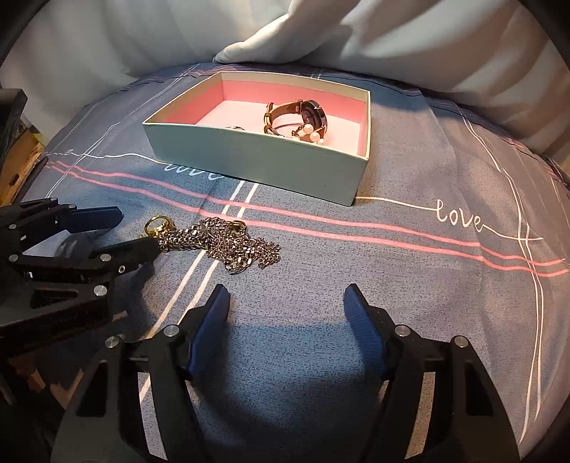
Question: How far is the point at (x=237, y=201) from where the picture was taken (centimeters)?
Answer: It's 17.2 centimeters away.

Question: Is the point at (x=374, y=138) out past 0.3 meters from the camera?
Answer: No

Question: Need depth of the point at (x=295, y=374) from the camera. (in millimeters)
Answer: It's roughly 95 millimeters from the lens.

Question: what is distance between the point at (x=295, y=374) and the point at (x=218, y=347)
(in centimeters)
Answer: Roughly 4.4 centimeters.

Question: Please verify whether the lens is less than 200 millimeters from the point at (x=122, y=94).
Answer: No

